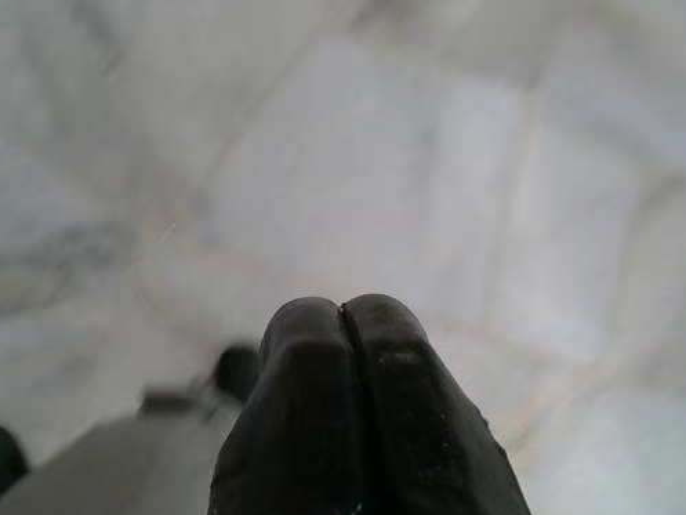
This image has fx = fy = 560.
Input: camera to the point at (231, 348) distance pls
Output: About 63.8 cm.
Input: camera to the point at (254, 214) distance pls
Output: About 64.7 cm.
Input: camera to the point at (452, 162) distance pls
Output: About 67.0 cm.
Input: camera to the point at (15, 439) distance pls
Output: About 61.7 cm.
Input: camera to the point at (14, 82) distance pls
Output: About 64.2 cm.
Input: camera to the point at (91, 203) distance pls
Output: About 63.5 cm.
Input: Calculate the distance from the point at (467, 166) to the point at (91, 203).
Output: About 44.0 cm.
